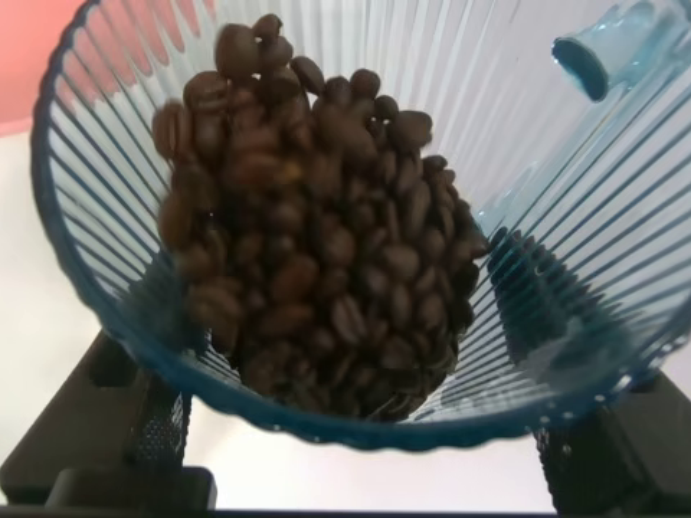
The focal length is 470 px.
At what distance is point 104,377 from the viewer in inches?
3.02

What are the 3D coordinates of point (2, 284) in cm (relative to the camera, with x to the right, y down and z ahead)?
(-13.7, 1.0, 17.6)

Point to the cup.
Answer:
(579,259)

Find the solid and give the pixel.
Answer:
[320, 246]

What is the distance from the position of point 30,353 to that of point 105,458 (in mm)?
175

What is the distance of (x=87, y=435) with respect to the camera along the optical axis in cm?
6.7

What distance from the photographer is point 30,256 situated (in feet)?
0.598

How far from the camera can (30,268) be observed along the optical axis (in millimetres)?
185

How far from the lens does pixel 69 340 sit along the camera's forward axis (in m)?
0.218

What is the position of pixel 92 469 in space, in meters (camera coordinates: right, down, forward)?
(-0.035, 0.029, 0.062)

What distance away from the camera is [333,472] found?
456mm

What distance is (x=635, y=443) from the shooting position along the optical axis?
0.074m

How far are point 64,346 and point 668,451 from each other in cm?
23.5

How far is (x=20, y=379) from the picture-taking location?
0.664 feet

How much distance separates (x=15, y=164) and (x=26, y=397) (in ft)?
0.379
